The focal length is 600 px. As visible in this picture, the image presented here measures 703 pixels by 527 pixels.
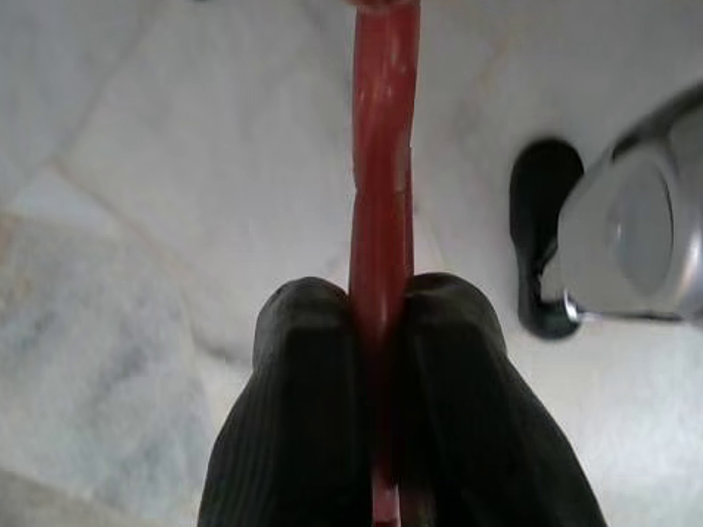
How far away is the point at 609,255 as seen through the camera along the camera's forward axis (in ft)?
1.03

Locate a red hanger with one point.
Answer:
[382, 131]

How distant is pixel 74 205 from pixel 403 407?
2.225 ft

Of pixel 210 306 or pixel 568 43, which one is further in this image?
pixel 210 306

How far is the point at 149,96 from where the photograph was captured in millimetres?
631

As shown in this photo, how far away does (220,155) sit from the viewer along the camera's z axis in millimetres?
630

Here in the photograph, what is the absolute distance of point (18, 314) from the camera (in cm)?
69.6

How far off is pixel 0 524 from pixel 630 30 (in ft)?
3.02

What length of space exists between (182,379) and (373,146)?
64.3 centimetres

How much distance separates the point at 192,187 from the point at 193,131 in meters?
0.06

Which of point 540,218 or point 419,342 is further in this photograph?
point 540,218

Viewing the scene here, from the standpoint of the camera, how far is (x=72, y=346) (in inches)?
27.22

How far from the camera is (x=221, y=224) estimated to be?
642mm

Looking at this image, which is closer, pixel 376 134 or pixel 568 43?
pixel 376 134

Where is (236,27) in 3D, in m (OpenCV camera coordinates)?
(-0.118, -0.243, 0.607)

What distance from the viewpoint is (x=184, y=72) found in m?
0.62

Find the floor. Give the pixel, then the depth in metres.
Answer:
(71, 206), 0.665 metres

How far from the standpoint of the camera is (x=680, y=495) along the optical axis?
0.64 meters

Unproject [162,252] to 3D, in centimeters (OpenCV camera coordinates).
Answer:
(-21.0, -1.3, 65.7)
